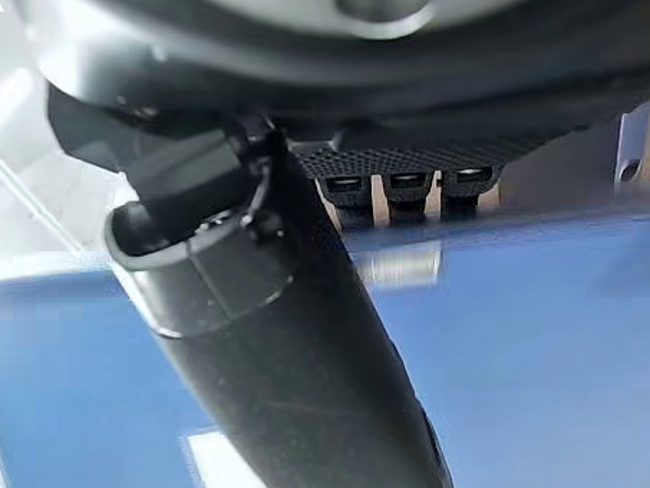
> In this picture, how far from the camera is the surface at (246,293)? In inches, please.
About 2.3 inches.
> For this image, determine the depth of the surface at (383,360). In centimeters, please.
About 7.2 centimeters.
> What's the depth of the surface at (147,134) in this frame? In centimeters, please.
I'd estimate 5.5 centimeters.
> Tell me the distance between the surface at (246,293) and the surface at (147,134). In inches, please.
It's about 0.9 inches.
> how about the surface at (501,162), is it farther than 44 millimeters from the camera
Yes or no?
yes
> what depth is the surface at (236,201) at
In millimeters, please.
It's roughly 57 millimeters from the lens.
